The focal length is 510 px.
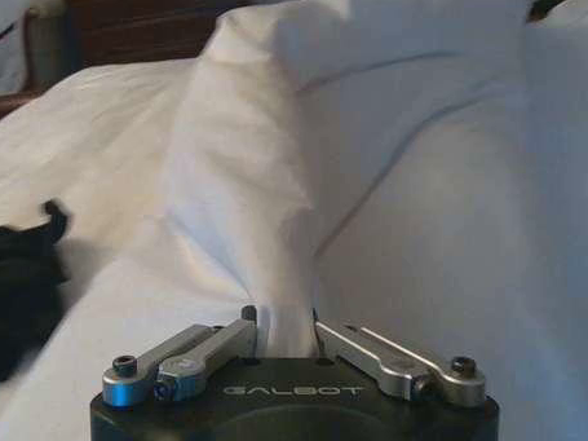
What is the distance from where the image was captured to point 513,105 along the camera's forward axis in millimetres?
684

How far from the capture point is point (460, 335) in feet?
1.119

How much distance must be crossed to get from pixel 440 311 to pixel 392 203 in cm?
12.9

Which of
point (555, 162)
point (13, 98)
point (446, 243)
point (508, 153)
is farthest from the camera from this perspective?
point (13, 98)

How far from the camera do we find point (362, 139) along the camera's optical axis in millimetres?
520

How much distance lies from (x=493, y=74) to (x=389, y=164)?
0.321m

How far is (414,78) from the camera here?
0.616 m

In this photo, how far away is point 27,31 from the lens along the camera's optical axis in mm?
2772

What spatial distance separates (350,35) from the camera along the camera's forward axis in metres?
0.575

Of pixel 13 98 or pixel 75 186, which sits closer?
pixel 75 186

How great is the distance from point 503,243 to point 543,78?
35.24 inches

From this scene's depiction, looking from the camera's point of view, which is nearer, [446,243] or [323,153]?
[446,243]

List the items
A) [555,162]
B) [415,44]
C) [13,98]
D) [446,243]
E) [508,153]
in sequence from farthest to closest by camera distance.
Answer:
[13,98] → [555,162] → [415,44] → [508,153] → [446,243]

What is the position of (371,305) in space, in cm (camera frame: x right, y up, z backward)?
(5.5, -6.1, -37.4)

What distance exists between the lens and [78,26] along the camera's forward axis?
2989 millimetres

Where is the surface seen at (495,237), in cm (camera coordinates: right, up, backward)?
(15.5, -1.3, -40.7)

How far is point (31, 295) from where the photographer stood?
485 mm

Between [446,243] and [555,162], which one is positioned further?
[555,162]

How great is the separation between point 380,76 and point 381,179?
0.162m

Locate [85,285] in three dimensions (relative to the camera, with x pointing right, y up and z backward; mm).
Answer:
(-230, -72, -546)

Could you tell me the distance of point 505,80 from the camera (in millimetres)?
743

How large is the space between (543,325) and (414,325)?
0.277ft

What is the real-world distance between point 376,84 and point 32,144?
78.5cm
